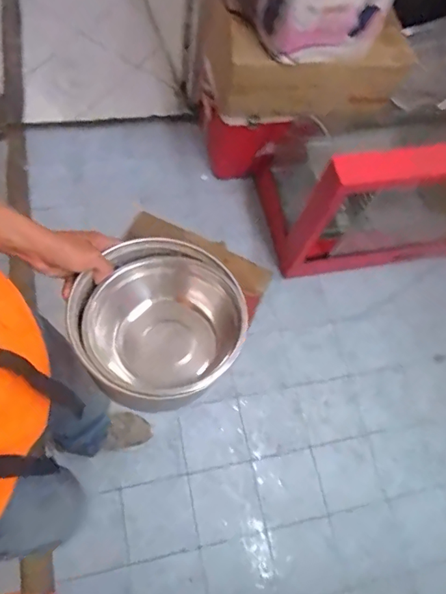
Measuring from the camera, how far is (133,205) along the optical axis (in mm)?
1855

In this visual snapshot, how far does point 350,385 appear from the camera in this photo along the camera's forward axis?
156.1 cm

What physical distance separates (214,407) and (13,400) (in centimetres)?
106.1

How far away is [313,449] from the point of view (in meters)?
1.493

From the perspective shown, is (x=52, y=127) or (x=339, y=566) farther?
(x=52, y=127)

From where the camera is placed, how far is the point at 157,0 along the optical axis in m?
1.961

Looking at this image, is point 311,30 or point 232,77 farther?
point 232,77

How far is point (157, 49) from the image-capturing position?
79.26 inches

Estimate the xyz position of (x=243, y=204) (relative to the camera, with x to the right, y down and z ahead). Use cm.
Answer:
(8.0, -36.0, 183.6)

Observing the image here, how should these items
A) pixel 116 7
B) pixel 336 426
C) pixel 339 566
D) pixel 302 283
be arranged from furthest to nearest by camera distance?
pixel 116 7
pixel 302 283
pixel 336 426
pixel 339 566

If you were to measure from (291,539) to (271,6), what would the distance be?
4.927 ft

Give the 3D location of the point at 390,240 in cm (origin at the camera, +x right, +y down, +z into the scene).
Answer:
(67.1, -22.5, 189.5)

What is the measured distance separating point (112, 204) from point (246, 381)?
34.40 inches

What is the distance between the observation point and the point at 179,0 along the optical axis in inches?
75.00

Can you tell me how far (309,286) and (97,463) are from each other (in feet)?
3.187

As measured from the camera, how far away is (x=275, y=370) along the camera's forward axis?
61.82 inches

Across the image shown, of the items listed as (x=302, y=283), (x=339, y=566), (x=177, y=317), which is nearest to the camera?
(x=177, y=317)

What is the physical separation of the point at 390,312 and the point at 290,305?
0.406 metres

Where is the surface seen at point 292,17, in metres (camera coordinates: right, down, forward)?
(0.181, -0.722, 1.222)

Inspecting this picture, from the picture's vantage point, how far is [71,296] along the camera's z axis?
0.619 metres

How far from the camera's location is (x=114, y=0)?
1.984 m

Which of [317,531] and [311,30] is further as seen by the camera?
[317,531]

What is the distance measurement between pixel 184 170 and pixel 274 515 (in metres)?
1.298
